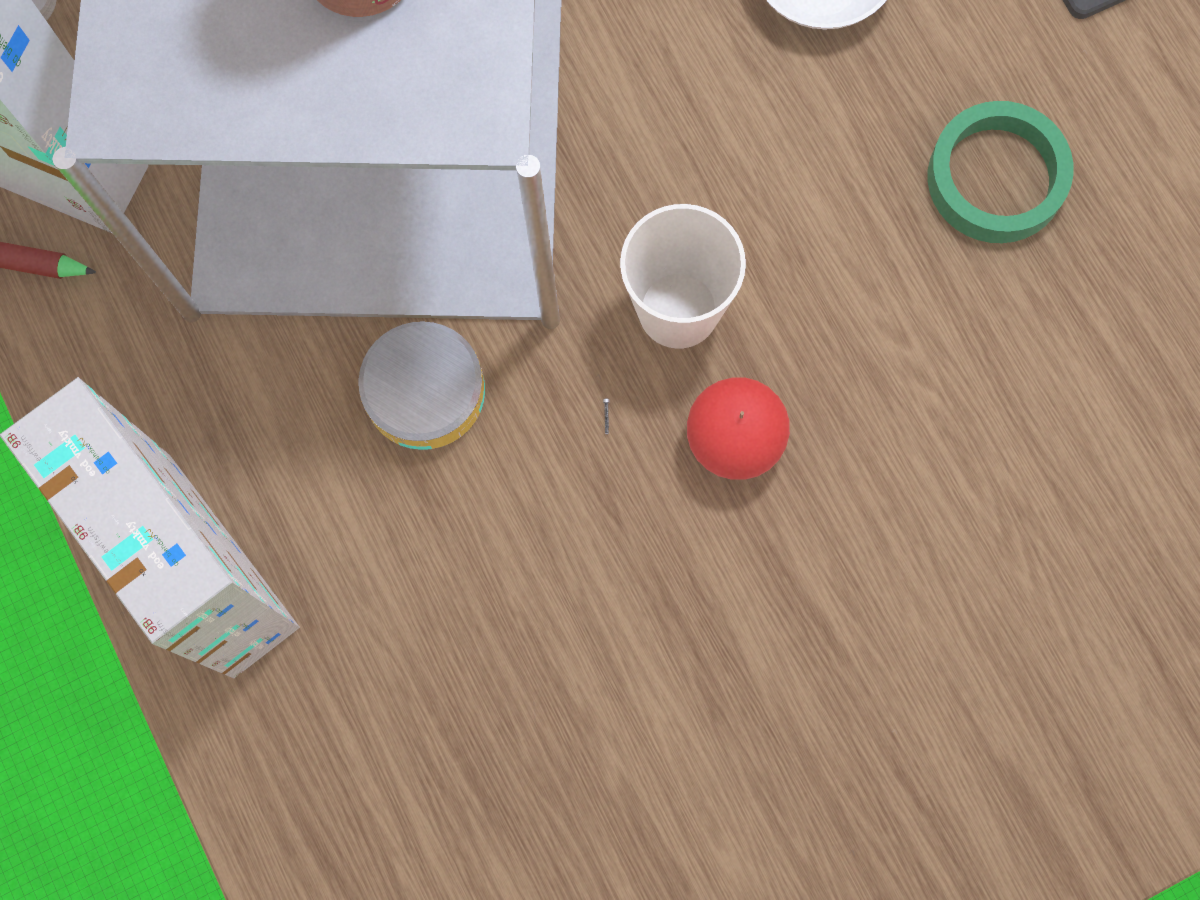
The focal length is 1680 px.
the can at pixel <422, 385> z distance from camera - 115.3 cm
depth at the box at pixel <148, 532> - 96.0 cm
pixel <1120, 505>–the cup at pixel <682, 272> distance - 34.4 cm
